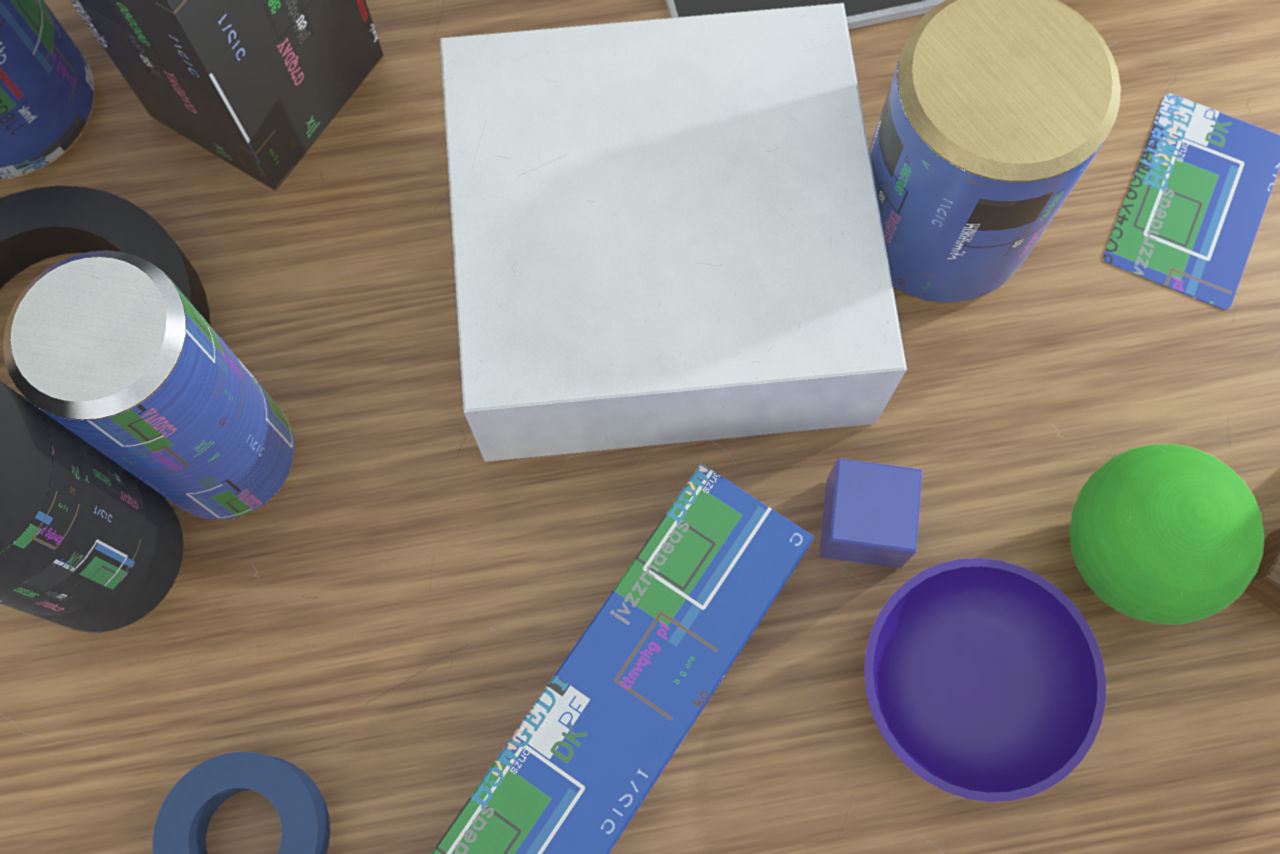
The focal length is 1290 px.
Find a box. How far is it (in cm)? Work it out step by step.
Location: (665, 233)
Endpoints: (454, 250), (878, 209)
Span in the image = √((878 - 454)² + (250 - 209)²) = 426 px
Actual span ≈ 15.2 cm
Depth = focal length × actual span / span in the image = 1290 × 15.2 / 426 = 46.0 cm
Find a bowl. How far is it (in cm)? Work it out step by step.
Location: (985, 680)
Endpoints: (896, 591), (1073, 768)
Span in the image = √((1073 - 896)² + (768 - 591)²) = 250 px
Actual span ≈ 8.4 cm
Depth = focal length × actual span / span in the image = 1290 × 8.4 / 250 = 43.3 cm
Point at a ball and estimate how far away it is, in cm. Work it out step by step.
Location: (1166, 534)
Endpoints: (1166, 444), (1166, 623)
Span in the image = 623 - 444 = 179 px
Actual span ≈ 6.2 cm
Depth = focal length × actual span / span in the image = 1290 × 6.2 / 179 = 44.7 cm
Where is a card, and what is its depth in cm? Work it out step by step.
Location: (1195, 201)
Endpoints: (1133, 176), (1258, 225)
Span in the image = √((1258 - 1133)² + (225 - 176)²) = 134 px
Actual span ≈ 5.4 cm
Depth = focal length × actual span / span in the image = 1290 × 5.4 / 134 = 52.0 cm
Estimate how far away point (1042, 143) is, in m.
0.420
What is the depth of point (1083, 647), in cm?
45.8
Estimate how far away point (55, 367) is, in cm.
37.2
